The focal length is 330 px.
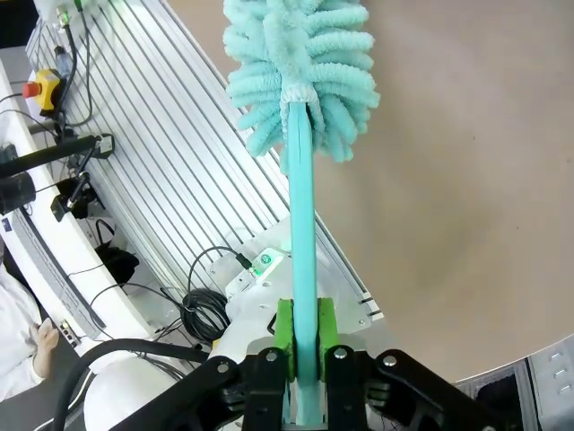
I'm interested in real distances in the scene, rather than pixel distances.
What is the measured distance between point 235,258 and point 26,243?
74.8 cm

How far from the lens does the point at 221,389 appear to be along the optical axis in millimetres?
93

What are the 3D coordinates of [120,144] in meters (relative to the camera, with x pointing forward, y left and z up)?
(0.632, 0.336, 0.172)

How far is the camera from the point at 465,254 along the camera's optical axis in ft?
0.968

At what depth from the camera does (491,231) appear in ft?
0.894

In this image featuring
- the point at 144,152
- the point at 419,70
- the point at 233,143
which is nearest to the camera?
the point at 419,70

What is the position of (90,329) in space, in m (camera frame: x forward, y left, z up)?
(0.834, 0.561, -0.313)

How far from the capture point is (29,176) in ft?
2.205

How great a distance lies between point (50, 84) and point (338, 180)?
2.439 ft

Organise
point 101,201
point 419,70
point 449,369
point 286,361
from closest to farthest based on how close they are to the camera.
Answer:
1. point 286,361
2. point 419,70
3. point 449,369
4. point 101,201

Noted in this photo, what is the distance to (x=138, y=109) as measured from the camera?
576 mm

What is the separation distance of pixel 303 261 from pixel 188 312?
0.634 meters

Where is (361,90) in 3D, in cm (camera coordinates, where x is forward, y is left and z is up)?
(12.7, -3.5, 5.7)

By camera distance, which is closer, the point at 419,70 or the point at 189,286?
the point at 419,70

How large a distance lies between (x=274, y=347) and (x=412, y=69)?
25.8cm

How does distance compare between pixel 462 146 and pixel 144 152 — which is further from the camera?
pixel 144 152

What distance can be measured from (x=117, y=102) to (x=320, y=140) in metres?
0.615

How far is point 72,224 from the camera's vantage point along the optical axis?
2.213 feet

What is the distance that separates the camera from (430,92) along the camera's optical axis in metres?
0.251

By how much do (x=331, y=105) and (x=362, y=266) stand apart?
257mm

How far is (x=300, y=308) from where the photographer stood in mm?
121

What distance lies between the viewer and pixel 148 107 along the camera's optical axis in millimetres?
563

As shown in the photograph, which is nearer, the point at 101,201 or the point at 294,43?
the point at 294,43
